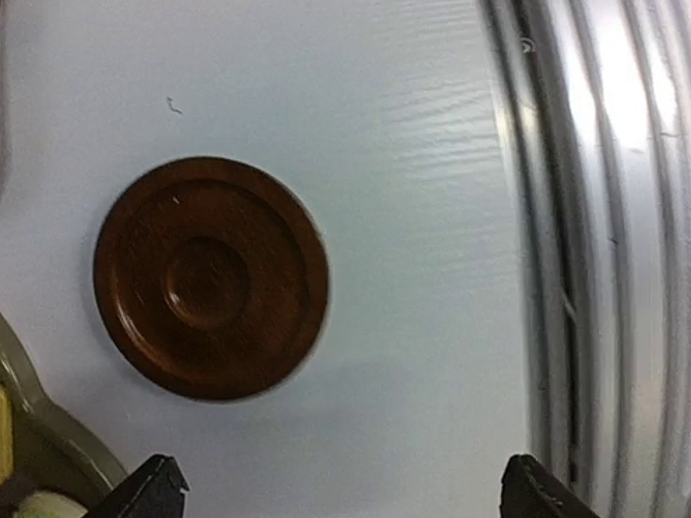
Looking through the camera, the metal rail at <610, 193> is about 18 cm away.
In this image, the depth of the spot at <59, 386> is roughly 21 cm.
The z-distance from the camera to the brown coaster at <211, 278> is 20 cm.
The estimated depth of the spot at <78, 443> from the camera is 21 cm.
